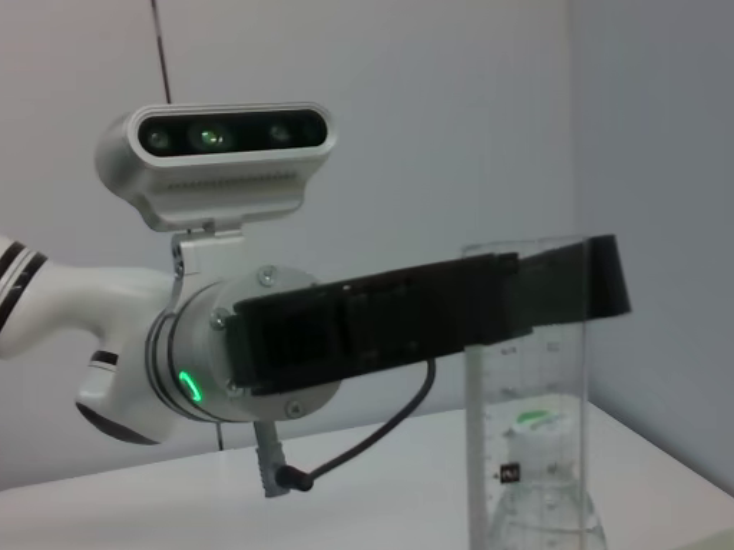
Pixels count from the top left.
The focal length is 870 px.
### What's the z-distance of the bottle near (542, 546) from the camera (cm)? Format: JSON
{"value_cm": 39.9}

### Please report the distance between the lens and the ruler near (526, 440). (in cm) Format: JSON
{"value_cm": 39.9}

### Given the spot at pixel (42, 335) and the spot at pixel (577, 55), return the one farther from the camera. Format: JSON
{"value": "spot at pixel (577, 55)"}

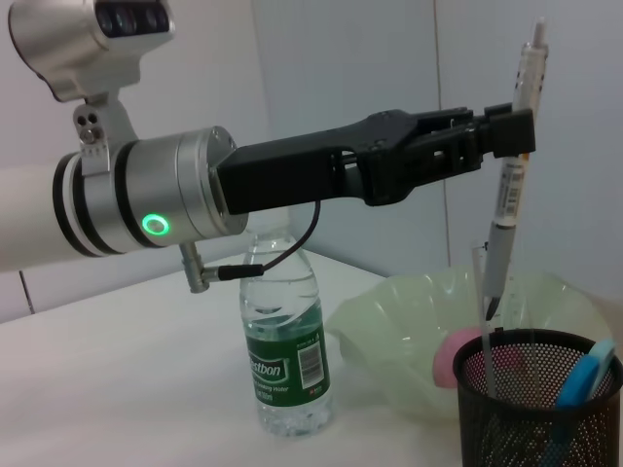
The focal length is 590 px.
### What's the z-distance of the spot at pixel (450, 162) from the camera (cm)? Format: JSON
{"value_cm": 28.1}

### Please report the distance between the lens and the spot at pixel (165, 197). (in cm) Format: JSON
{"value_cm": 30.2}

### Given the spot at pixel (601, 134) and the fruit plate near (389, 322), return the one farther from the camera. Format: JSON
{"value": "fruit plate near (389, 322)"}

